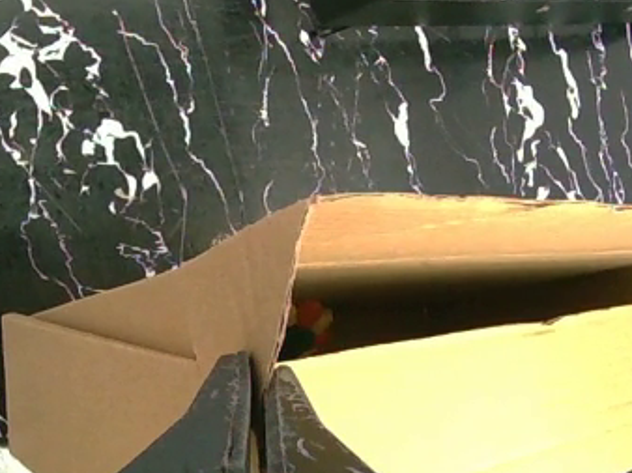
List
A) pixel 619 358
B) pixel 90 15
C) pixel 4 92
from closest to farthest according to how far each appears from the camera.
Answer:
pixel 619 358, pixel 4 92, pixel 90 15

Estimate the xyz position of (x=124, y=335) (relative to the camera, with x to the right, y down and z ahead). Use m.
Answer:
(-0.053, 0.027, 0.198)

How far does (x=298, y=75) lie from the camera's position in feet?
1.385

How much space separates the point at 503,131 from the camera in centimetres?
52.0

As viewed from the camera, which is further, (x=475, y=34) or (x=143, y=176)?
(x=475, y=34)

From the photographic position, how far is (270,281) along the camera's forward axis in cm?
12.8

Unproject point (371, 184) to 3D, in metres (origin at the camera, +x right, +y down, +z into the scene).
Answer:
(0.033, -0.031, 0.446)

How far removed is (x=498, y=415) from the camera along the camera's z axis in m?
0.218

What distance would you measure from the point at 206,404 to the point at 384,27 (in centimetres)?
39.8

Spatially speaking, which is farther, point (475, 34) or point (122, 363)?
point (475, 34)

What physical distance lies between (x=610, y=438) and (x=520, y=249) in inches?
3.46

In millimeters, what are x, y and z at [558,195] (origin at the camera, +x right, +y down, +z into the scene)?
(177, -30, 548)

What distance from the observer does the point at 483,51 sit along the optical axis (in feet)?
1.686

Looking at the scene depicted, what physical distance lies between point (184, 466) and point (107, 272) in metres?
0.282

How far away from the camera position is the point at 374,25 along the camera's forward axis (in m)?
0.459

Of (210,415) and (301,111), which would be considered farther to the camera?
(301,111)

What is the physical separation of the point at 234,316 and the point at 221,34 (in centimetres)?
28.4

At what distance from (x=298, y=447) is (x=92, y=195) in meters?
0.283

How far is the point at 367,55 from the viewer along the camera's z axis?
1.487 feet

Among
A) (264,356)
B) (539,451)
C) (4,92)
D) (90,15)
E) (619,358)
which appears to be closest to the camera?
(264,356)

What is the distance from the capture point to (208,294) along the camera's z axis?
0.154m

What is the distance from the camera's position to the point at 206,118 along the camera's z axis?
38.5 centimetres

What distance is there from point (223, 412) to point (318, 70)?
355mm
